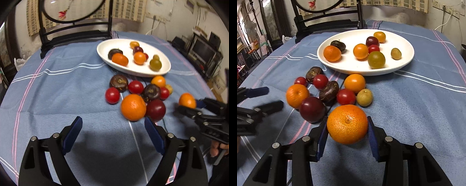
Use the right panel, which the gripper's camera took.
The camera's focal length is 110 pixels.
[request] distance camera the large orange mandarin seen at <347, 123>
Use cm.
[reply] 9.4 centimeters.
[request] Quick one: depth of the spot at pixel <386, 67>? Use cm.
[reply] 21.8 centimeters.
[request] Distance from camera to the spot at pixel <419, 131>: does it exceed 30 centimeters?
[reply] Nope.
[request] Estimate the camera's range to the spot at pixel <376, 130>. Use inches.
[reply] 3.5 inches.
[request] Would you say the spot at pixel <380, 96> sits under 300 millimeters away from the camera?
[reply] Yep.
